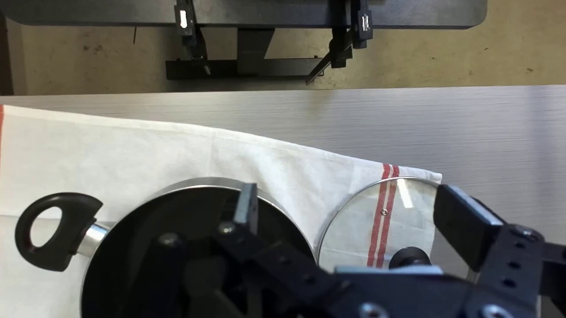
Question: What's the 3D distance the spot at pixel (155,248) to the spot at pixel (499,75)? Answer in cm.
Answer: 164.2

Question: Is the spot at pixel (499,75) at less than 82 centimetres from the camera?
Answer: No.

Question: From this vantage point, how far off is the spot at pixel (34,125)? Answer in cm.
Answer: 41.6

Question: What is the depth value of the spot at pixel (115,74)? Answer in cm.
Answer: 117.2

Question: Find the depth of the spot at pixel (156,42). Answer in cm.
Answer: 118.2

